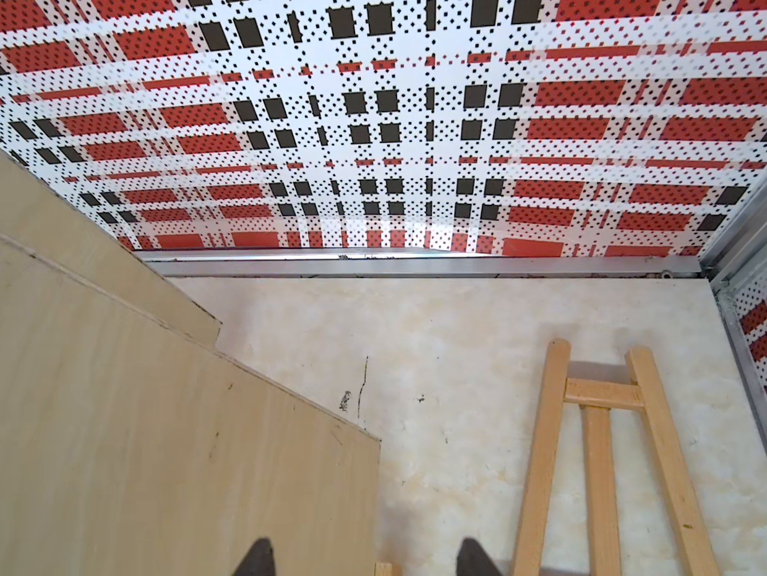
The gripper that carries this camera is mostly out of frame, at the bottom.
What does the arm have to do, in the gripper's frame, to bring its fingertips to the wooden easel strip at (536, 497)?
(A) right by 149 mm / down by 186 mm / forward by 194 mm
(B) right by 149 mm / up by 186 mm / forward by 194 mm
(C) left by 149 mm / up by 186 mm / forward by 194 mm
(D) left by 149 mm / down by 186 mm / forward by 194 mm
(A) right by 149 mm / down by 186 mm / forward by 194 mm
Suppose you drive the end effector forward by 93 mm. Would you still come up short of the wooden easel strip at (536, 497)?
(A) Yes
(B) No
(A) Yes
